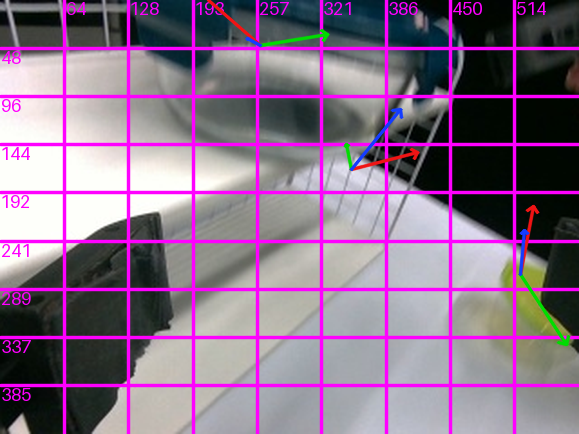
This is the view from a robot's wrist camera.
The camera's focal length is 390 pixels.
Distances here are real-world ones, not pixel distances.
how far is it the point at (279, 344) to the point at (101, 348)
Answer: 28.0 centimeters
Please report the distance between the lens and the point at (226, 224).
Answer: 42.9 centimeters
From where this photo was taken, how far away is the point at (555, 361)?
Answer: 37.6 centimeters
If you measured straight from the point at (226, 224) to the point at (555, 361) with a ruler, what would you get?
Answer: 36.7 centimeters
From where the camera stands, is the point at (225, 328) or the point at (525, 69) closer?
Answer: The point at (525, 69)
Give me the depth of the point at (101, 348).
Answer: 6.6 centimeters
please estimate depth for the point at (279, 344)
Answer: 33.2 centimeters
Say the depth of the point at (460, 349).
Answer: 37.1 centimeters
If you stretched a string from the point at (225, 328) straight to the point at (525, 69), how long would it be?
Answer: 27.5 centimeters
